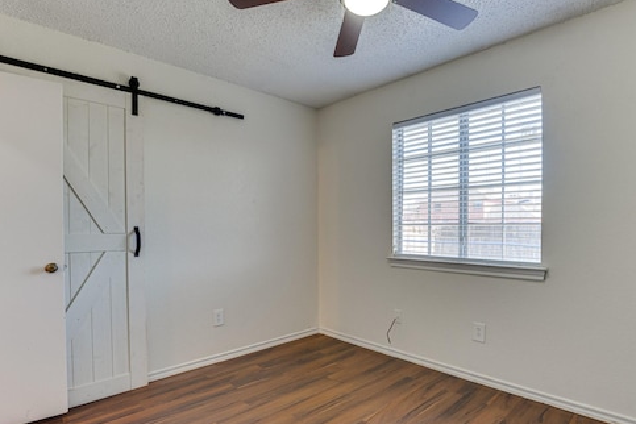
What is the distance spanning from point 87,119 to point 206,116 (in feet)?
2.88

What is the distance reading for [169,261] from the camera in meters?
2.86

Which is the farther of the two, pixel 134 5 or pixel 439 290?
pixel 439 290

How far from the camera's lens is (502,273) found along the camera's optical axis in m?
2.44

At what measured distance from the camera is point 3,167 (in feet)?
6.96

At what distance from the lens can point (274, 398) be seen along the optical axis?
238 cm

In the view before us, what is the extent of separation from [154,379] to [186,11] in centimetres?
257

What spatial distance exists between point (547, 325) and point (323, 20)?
7.98 ft

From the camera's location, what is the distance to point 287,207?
368 centimetres

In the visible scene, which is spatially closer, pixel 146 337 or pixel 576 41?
pixel 576 41

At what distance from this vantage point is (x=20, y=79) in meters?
2.20

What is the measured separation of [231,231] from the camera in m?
3.25

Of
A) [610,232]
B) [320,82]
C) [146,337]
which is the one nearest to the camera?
[610,232]

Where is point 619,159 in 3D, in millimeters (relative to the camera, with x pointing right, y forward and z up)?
(1749, 1999, 298)

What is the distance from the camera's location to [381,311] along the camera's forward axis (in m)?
3.25

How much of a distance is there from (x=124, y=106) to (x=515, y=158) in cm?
281

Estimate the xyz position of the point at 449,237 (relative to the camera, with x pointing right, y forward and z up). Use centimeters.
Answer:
(106, 280, -21)

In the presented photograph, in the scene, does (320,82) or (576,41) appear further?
(320,82)

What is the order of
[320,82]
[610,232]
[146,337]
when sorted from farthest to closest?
[320,82] → [146,337] → [610,232]

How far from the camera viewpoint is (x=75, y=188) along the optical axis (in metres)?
2.44

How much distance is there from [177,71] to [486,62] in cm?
238

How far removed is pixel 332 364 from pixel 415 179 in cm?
174

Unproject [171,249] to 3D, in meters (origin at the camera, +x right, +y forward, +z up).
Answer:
(-1.16, 2.88, -0.31)
